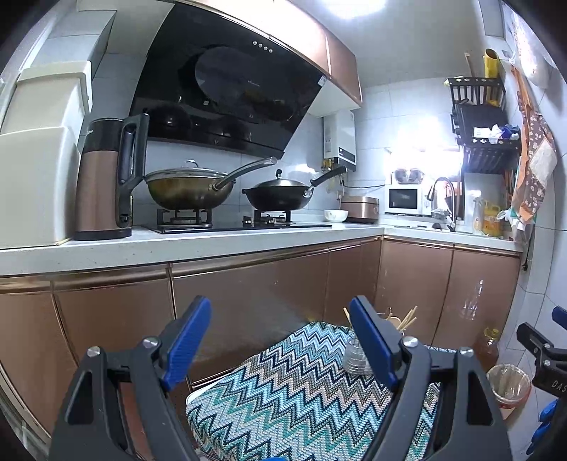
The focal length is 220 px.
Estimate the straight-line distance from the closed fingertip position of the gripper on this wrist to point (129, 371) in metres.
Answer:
0.095

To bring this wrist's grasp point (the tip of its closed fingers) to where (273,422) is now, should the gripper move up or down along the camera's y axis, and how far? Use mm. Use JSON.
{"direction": "down", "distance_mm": 321}

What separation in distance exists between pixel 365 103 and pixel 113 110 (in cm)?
202.4

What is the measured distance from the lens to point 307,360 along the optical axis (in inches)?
20.98

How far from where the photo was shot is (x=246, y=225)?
70.1 centimetres

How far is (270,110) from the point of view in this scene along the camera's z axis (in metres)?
0.915

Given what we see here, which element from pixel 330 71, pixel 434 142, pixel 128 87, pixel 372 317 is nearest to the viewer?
pixel 372 317

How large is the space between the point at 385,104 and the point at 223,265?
6.583ft

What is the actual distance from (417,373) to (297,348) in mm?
599

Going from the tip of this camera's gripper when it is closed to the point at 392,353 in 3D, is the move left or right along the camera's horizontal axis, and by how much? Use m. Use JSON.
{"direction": "right", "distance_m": 0.046}

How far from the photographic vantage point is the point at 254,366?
1.612 feet

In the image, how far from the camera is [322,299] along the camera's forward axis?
0.793 metres

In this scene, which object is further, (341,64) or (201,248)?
(341,64)

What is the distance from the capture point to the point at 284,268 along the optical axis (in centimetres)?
62.2

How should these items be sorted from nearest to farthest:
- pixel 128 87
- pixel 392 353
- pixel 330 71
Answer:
pixel 392 353 → pixel 128 87 → pixel 330 71

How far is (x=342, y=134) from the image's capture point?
61.45 inches

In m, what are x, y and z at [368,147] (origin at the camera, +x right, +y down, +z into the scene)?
(0.794, -0.829, 1.739)

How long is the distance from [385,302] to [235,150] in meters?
1.246

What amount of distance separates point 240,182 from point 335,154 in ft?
2.695

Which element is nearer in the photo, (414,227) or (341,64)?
(341,64)

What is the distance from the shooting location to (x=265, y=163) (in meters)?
0.516

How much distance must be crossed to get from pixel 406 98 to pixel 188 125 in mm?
1802

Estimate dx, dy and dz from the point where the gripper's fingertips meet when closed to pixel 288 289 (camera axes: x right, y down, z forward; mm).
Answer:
(25, 117, 513)

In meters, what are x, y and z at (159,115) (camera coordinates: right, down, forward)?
(-0.493, -0.503, 0.683)

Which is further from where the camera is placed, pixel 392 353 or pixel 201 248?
pixel 201 248

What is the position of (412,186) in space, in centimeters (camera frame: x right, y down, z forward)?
(105.0, -41.5, 147.2)

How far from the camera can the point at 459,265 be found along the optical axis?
2.845 feet
